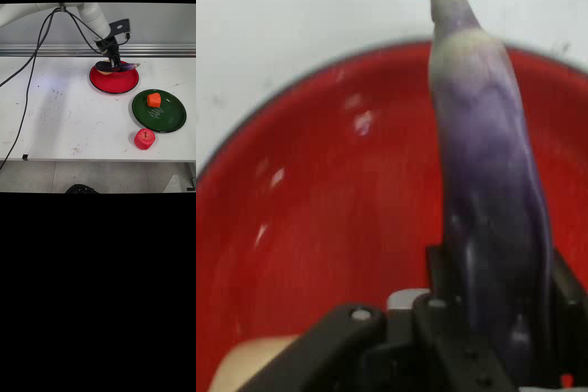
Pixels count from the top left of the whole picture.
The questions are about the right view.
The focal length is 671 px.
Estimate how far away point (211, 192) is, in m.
0.290
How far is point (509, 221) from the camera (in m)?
0.153
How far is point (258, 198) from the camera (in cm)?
30.7
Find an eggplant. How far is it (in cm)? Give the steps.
Location: (490, 190)
Edge pixels: (444, 186), (538, 178)
Size in pixels = sqrt((538 - 444)^2 + (186 - 178)^2) = 94 px
Real size ≈ 2.2 cm
Distance = focal length * real size / size in pixels = 671 * 2.2 / 94 = 15.7 cm
